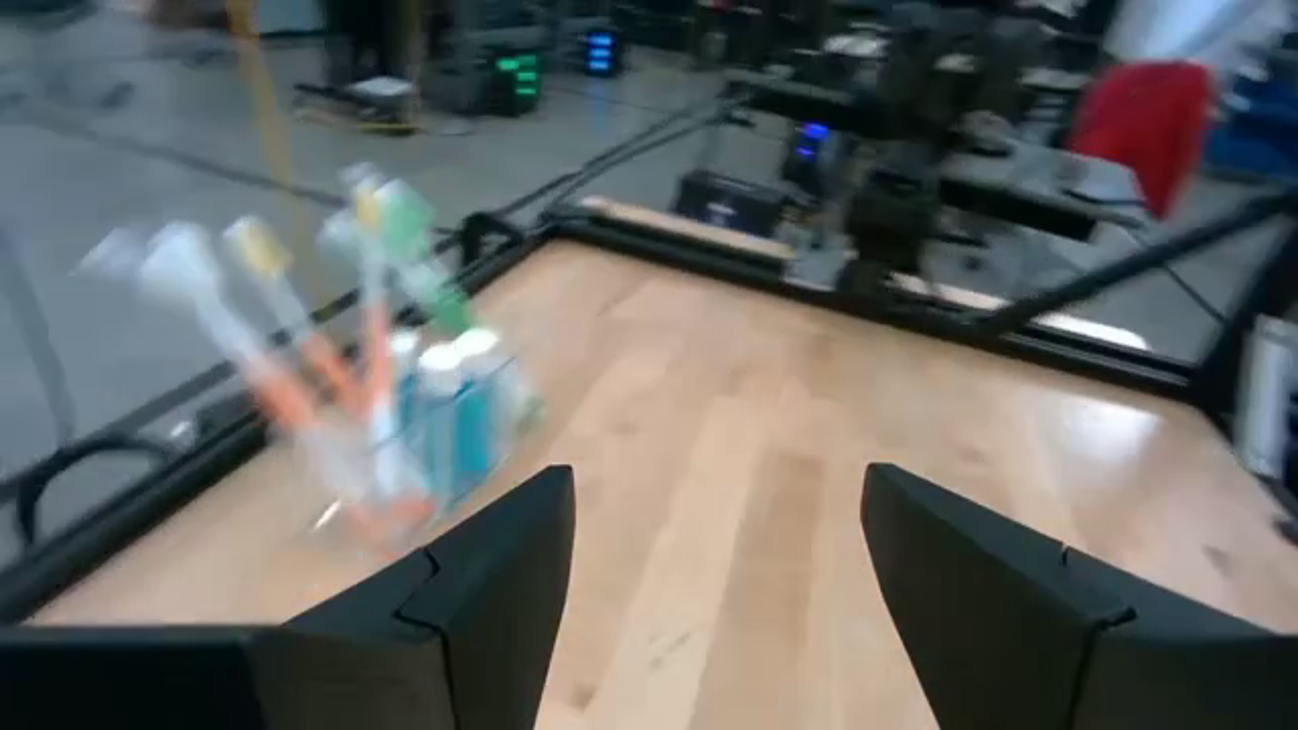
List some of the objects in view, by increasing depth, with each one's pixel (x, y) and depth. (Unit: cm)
1. toothbrush: [388, 453], 34.3 cm
2. toothbrush: [406, 248], 36.9 cm
3. red cloth: [1150, 120], 282.8 cm

